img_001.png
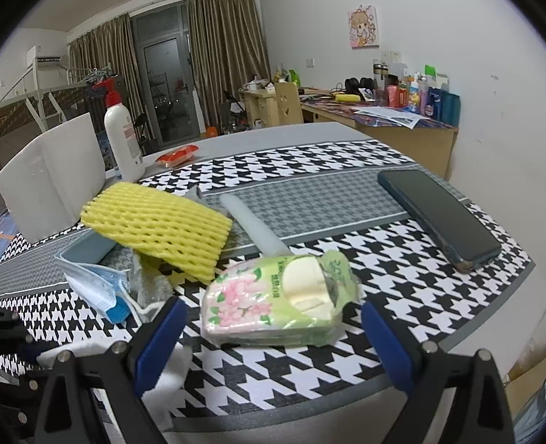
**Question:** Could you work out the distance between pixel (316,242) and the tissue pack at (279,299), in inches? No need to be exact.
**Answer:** 3 in

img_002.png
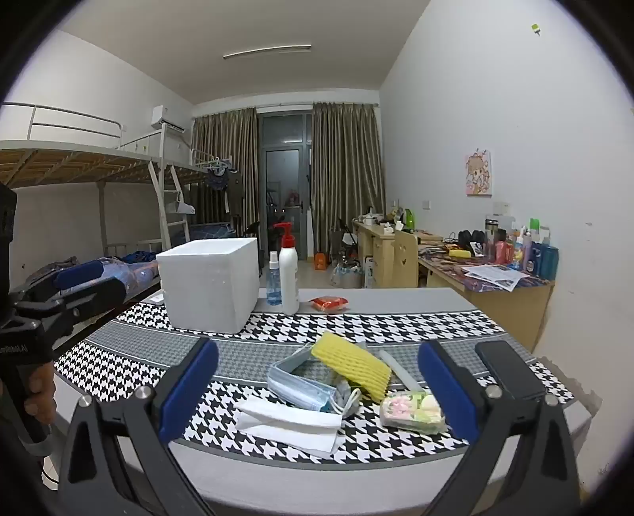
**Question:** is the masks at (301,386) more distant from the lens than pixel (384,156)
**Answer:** no

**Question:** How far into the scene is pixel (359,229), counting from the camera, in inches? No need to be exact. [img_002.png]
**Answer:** 123 in

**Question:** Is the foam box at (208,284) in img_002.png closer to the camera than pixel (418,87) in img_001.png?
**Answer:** yes

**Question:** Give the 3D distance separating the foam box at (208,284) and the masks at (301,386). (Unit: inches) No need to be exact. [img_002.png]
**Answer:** 10 in

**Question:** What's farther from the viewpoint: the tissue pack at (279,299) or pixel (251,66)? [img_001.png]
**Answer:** pixel (251,66)

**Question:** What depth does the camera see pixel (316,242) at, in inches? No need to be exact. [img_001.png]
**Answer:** 7 in

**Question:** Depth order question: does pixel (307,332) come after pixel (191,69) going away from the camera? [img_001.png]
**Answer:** no

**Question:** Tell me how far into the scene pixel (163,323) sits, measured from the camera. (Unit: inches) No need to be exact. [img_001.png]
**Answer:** 3 in

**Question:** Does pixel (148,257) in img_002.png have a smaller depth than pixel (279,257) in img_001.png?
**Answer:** no

